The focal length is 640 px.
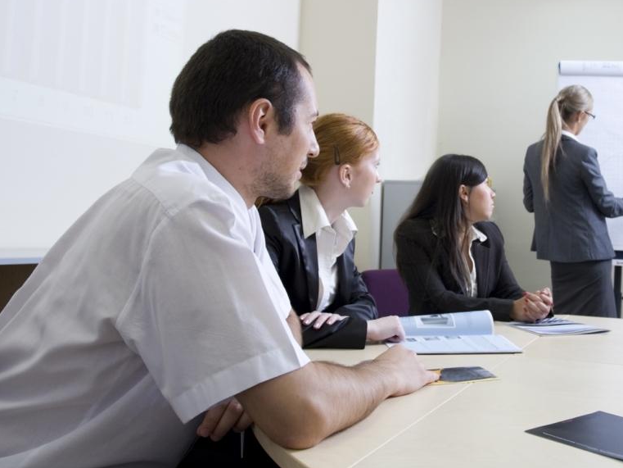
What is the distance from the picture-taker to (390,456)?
2.53ft

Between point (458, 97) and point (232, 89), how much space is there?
3980 millimetres

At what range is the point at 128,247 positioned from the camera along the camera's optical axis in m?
0.87

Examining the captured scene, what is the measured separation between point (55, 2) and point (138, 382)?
1.51m

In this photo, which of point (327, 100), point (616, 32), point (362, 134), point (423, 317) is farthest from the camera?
point (616, 32)

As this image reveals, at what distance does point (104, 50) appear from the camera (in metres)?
2.18

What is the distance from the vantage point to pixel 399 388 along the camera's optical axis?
40.5 inches

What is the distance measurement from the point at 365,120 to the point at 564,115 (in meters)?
1.02

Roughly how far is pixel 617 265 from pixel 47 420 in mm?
3618

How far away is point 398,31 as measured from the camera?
3788mm

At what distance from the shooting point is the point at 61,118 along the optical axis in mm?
2036

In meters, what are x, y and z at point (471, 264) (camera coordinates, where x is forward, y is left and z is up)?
(2.24, -0.56, -0.11)

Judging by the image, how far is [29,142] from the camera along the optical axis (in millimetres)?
1914

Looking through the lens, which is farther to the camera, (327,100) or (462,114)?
(462,114)

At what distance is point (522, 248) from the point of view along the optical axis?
452 centimetres

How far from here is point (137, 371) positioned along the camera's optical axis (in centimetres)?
90

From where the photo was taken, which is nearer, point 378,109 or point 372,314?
point 372,314

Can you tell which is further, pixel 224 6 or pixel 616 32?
pixel 616 32

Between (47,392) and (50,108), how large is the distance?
1340 mm

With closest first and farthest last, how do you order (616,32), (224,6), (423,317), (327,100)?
1. (423,317)
2. (224,6)
3. (327,100)
4. (616,32)

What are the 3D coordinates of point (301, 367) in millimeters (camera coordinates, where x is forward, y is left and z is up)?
(820, 13, -170)

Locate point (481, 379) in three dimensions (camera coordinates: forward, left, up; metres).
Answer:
(1.16, -0.31, -0.26)

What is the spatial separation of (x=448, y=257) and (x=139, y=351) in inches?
59.2
